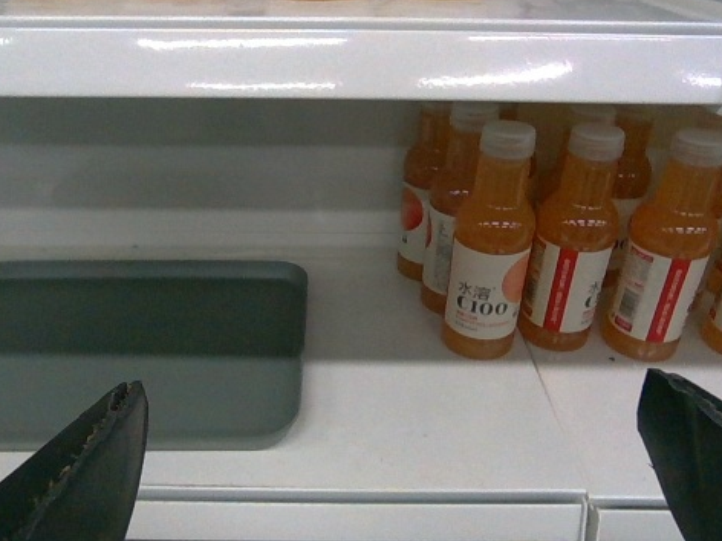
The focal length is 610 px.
Q1. Do you think point column 453, row 376 or point column 632, row 86 is closer to the camera? Tell me briefly.
A1. Closer: point column 632, row 86

Q2. What's the distance from my viewpoint to point column 663, row 223? Use centimetres. Tell me briefly.
A2. Roughly 48 cm.

Q3. Which is farther from the spot the photo was taken from, point column 107, row 509 or the bottles at pixel column 569, row 251? Answer in a sentence.
A3. The bottles at pixel column 569, row 251, it's more distant.

